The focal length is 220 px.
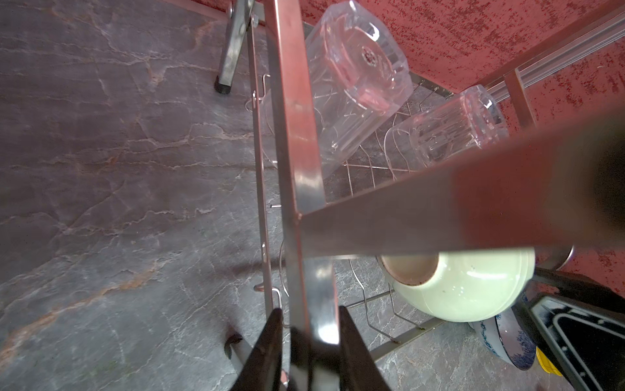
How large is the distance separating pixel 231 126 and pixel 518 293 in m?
0.266

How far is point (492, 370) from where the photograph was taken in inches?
13.76

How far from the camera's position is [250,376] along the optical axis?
0.201ft

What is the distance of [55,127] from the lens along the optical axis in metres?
0.160

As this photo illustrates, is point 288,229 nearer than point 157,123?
Yes

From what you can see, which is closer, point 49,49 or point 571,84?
point 49,49

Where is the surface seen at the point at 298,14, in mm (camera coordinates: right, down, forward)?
(-5, -73, 95)

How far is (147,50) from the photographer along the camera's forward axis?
20.5cm

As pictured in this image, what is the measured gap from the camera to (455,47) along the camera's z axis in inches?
16.31

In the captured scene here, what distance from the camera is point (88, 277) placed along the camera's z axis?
150mm

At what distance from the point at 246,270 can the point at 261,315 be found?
0.040 m

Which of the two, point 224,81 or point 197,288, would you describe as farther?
point 224,81

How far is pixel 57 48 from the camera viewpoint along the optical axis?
0.563ft

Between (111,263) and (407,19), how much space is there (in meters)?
0.453

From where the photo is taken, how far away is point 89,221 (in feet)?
0.514

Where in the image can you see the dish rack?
[293, 118]

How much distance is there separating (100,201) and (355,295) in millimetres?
249

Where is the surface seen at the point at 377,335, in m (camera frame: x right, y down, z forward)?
(0.079, 0.154, 0.256)
